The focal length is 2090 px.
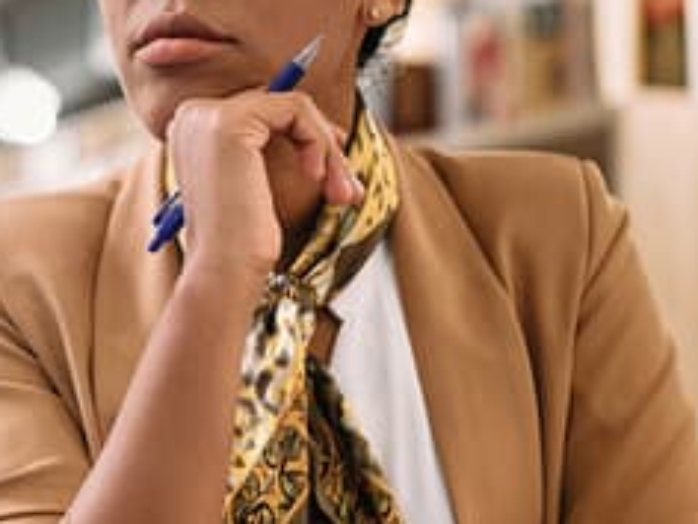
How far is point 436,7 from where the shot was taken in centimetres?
619

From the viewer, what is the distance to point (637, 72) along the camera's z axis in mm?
5268

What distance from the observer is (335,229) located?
158 cm

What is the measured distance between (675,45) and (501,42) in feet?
2.10

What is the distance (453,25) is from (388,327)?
14.5 feet

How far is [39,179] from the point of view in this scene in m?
9.96

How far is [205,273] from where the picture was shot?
1.37 m

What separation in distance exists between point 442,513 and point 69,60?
7604 millimetres

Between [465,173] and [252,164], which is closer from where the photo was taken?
[252,164]

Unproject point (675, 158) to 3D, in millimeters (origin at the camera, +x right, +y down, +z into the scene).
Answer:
(772, -248, 5119)

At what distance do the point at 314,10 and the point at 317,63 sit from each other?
57 millimetres

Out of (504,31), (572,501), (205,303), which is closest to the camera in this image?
(205,303)

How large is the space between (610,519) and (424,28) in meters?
4.56

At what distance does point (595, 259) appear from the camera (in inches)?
67.1

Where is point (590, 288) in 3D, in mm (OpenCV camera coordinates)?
(189, 21, 1692)

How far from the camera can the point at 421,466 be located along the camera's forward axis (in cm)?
160

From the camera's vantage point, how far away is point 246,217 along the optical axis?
140 centimetres

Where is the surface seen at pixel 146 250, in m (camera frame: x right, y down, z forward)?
(-0.15, -0.01, 1.59)

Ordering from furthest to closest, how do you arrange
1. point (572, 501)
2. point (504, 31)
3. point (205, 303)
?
1. point (504, 31)
2. point (572, 501)
3. point (205, 303)

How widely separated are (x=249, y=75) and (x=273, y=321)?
7.4 inches

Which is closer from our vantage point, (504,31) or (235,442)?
(235,442)

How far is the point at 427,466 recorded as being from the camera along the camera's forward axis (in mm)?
1596
